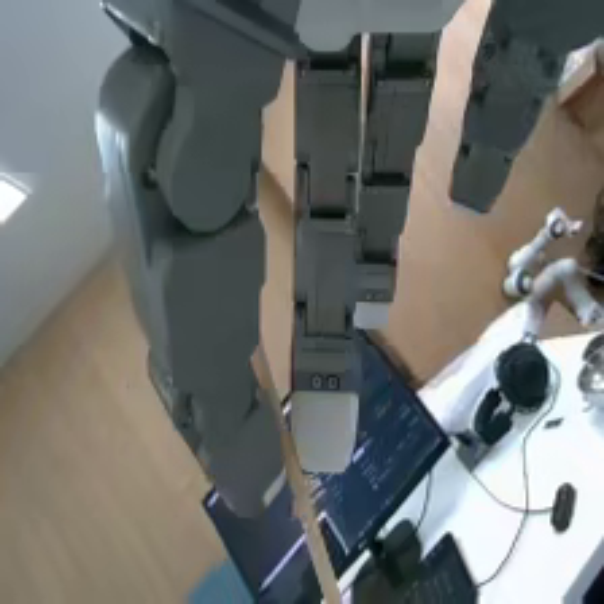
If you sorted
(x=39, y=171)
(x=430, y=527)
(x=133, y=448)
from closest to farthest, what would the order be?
(x=430, y=527) < (x=39, y=171) < (x=133, y=448)

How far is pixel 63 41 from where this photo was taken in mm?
1559

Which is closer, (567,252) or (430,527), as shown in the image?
(430,527)

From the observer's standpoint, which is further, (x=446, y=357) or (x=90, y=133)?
(x=446, y=357)

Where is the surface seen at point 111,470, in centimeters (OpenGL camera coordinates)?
(-133.6, -88.3, -252.3)

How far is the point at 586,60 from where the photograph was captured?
2.384 meters

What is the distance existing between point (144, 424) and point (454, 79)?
2.932 metres

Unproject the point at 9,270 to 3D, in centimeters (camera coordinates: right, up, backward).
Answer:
(-177.2, 13.3, -218.8)

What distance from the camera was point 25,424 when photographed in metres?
2.589

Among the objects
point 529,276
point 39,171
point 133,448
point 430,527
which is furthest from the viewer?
point 133,448

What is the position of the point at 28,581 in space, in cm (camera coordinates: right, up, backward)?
(-187.5, -142.9, -248.3)

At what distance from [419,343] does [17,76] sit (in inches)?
91.41

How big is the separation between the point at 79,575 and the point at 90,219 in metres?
1.802

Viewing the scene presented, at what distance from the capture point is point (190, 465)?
251.9cm

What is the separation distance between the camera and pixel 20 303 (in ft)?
7.976

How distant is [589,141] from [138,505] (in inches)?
146.53

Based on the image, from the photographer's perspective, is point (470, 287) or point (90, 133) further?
point (470, 287)

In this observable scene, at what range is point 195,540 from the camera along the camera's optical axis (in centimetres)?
245.7

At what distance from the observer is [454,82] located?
2738 mm

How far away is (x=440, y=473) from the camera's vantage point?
3.213 feet

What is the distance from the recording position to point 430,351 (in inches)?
94.36

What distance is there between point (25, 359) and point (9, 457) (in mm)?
511

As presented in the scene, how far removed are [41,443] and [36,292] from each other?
80.3 centimetres
